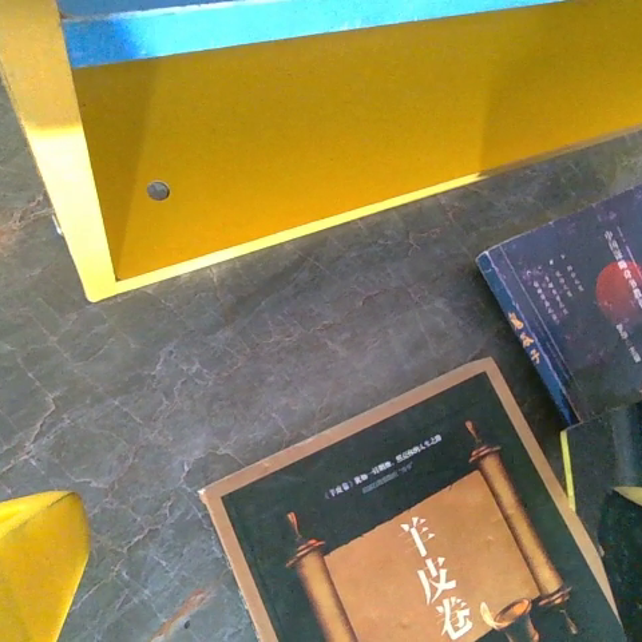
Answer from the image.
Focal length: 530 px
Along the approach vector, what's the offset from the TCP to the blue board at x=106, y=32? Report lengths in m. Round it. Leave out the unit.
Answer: 0.05
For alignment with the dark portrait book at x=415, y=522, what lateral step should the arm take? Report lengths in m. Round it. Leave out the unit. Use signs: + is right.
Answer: +0.03
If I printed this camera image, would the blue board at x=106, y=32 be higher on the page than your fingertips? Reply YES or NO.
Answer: YES
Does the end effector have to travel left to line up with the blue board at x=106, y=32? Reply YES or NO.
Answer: YES
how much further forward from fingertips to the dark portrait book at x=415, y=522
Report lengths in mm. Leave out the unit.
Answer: 93
